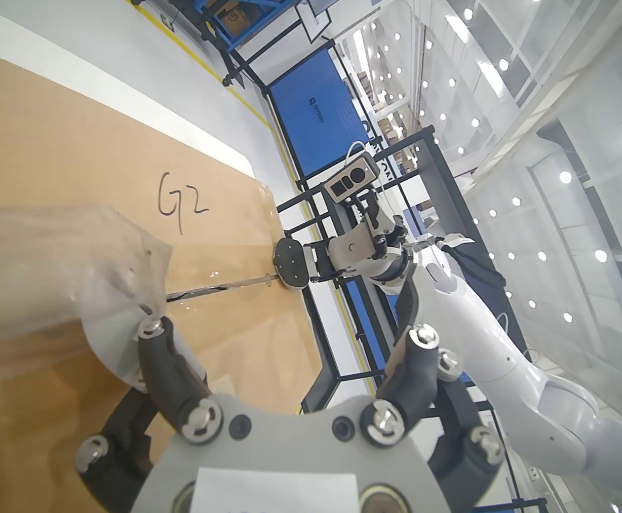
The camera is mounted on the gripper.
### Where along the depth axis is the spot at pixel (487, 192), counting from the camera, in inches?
The camera is 199.0 inches from the spot at pixel (487, 192).

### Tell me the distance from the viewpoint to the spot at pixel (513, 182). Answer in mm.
The spot at pixel (513, 182) sits about 4367 millimetres away.

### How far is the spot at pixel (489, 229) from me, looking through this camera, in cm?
526.4 centimetres or so.

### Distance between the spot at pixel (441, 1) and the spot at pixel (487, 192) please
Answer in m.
Somewhere around 3.401 metres.

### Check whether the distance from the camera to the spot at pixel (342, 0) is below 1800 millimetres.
No.

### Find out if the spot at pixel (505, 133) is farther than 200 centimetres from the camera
Yes.

